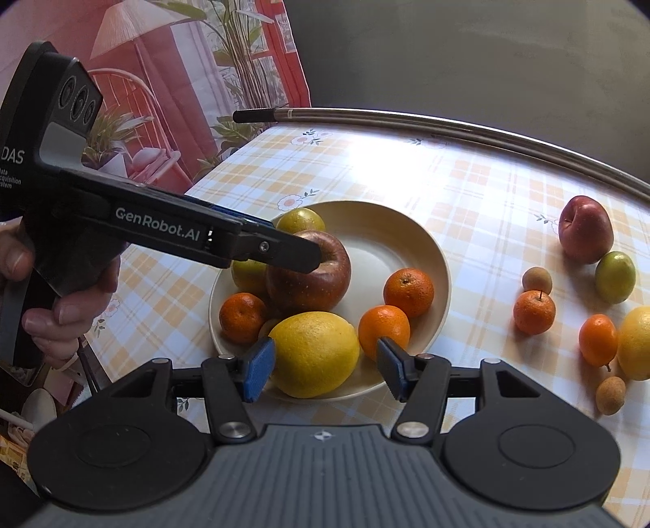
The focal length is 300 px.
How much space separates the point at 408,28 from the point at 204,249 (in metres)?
1.463

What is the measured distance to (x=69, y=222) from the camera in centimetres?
9.3

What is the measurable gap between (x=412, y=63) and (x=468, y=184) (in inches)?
47.59

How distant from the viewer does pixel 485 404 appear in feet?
0.202

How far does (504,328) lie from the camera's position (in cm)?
20.6

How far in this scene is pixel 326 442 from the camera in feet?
0.175

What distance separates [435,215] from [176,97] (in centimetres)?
73.4

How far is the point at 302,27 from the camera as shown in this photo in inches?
48.58

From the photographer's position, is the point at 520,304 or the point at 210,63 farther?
the point at 210,63

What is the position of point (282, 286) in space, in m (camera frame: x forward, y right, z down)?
(0.206, -0.028, 0.012)

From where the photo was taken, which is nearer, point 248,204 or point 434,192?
point 434,192

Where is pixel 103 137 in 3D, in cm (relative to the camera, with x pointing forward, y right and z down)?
(54.6, -53.3, -32.0)

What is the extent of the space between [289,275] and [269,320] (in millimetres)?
45

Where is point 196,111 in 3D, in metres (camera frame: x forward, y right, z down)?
(0.711, -0.350, -0.438)

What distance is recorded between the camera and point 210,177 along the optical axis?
0.457m

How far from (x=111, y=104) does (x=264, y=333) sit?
71.7 centimetres

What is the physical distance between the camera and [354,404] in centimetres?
19.7

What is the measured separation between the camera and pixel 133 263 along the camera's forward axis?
35.4 centimetres

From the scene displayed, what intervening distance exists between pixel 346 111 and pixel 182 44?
0.528 m

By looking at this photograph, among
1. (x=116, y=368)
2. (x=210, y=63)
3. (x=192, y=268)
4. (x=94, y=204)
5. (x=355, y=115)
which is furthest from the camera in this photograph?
(x=210, y=63)

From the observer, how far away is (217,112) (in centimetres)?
75.7

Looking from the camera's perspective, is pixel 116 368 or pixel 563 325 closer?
pixel 563 325

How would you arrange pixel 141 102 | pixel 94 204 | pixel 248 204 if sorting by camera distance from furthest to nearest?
pixel 141 102
pixel 248 204
pixel 94 204
